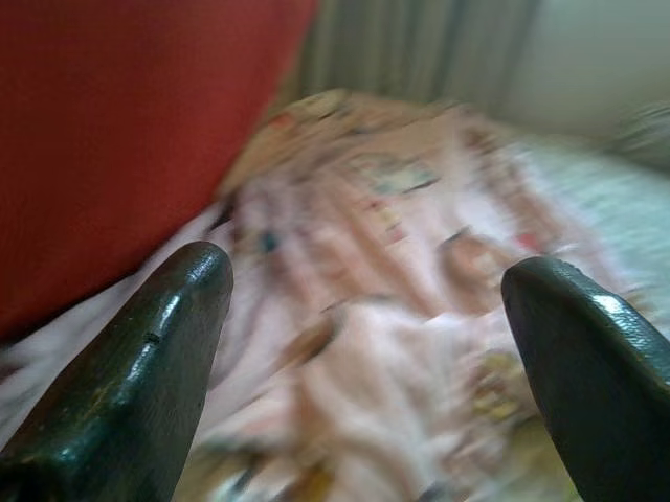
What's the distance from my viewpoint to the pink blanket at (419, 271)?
Approx. 63.4 cm.
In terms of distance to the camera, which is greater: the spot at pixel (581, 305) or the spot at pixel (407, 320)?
The spot at pixel (407, 320).
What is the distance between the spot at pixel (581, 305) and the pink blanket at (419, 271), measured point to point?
Approx. 56.6 cm.
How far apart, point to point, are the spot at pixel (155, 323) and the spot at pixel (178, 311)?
Approx. 0.6 cm.
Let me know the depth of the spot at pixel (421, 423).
Approx. 38.8 cm.
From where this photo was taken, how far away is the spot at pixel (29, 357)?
Approx. 34.9 cm.
